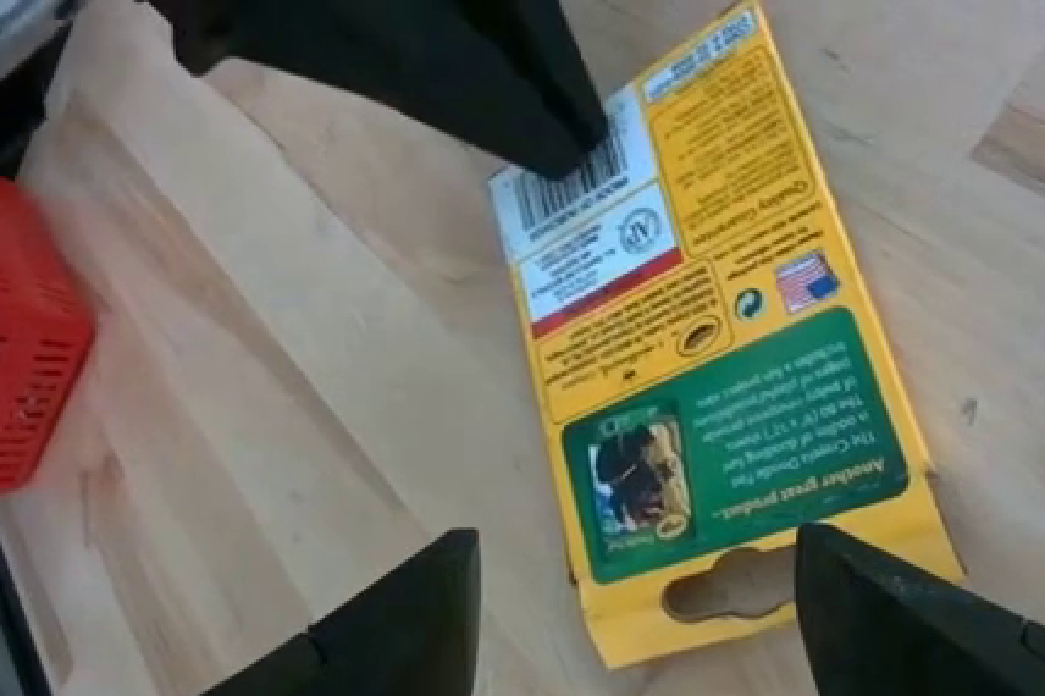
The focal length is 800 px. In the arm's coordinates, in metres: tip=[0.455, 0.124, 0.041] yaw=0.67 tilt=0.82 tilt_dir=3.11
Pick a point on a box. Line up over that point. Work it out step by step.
Box: pixel (731, 428)
Going straight down, the gripper lands at: (768, 564)
Offset right in the image ≈ -0.006 m
Offset up in the image ≈ 0.024 m
Image right, in the arm's axes = (cos(yaw), sin(yaw)) = (cos(0.67), sin(0.67)) = (0.784, 0.621)
Image up, in the arm's axes = (-sin(yaw), cos(yaw)) = (-0.621, 0.784)
Move = offset right × image right + offset up × image up = -0.006 × (0.784, 0.621) + 0.024 × (-0.621, 0.784) = (-0.020, 0.015) m
New position = tip + move = (0.455, 0.124) + (-0.020, 0.015) = (0.435, 0.139) m
Distance to move = √((-0.020)² + 0.015²) = 0.025 m
Lined up before moving (within 0.02 m)? 0.025 ≥ 0.02, so no
